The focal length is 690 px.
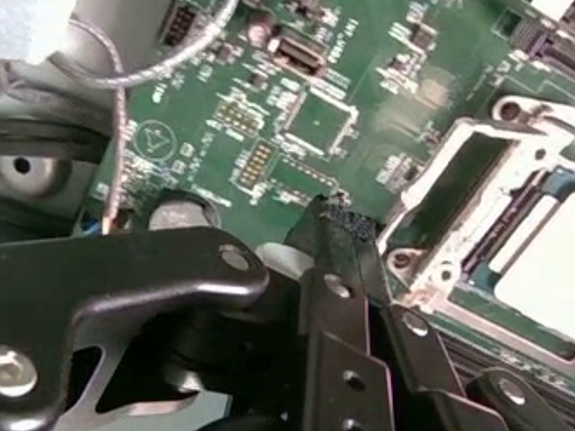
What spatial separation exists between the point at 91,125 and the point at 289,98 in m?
0.07

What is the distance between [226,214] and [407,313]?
0.10 meters

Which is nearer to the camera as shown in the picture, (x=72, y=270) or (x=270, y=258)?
(x=72, y=270)

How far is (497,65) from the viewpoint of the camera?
195 mm

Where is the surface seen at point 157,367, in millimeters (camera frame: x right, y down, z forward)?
(-21, 24, 107)

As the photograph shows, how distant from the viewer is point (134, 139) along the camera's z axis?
208mm

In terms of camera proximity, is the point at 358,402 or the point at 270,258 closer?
the point at 358,402

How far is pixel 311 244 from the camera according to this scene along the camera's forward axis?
0.492 feet

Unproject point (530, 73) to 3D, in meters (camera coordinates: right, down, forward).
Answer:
(0.067, -0.039, 0.195)

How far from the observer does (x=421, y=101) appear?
0.20 m

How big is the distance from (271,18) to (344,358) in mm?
116

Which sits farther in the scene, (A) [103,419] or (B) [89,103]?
(B) [89,103]

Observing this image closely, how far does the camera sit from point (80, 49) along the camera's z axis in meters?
0.21

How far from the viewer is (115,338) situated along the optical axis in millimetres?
95

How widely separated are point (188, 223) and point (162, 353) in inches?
4.21

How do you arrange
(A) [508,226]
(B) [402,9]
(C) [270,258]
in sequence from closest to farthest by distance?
(C) [270,258] → (B) [402,9] → (A) [508,226]

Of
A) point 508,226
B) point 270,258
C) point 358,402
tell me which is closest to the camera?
point 358,402

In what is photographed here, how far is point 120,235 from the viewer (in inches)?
4.10

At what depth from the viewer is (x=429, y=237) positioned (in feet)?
0.71

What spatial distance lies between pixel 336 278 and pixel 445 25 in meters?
0.09

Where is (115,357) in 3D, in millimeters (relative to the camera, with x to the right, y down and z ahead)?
(-25, 21, 98)

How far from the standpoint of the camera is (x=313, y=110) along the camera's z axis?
0.20m

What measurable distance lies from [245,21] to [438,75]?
55 mm
